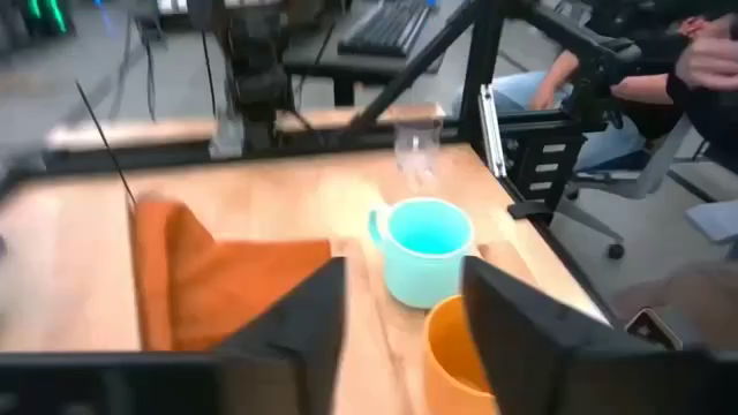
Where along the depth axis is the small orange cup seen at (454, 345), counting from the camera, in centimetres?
29.8 centimetres
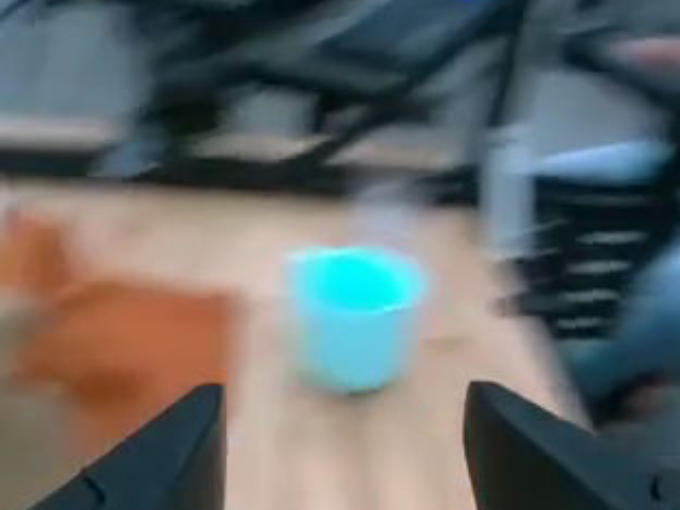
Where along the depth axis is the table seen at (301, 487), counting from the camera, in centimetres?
48.1 centimetres
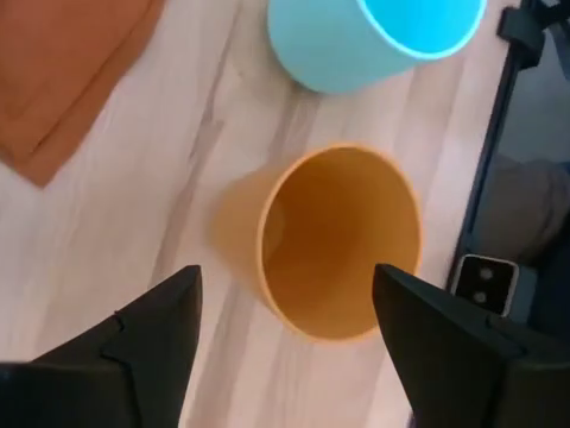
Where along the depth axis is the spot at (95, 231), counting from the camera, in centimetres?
20.1 centimetres
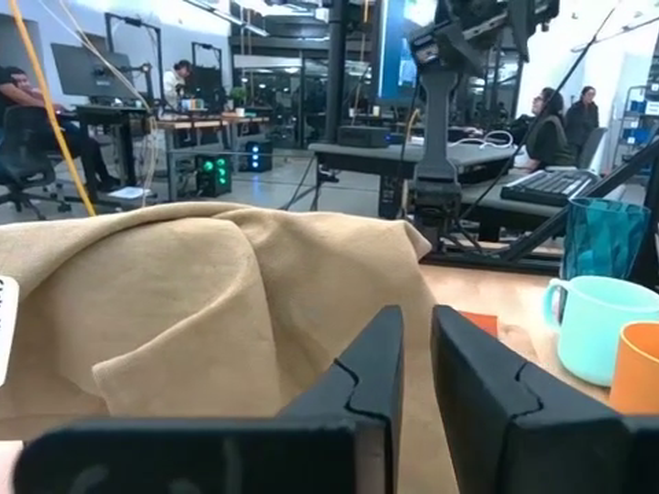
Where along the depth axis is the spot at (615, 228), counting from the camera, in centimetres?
51.8 centimetres
